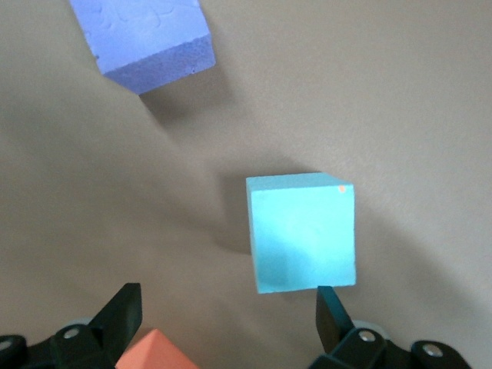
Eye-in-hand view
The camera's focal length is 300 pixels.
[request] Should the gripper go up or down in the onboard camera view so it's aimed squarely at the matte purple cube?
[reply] up
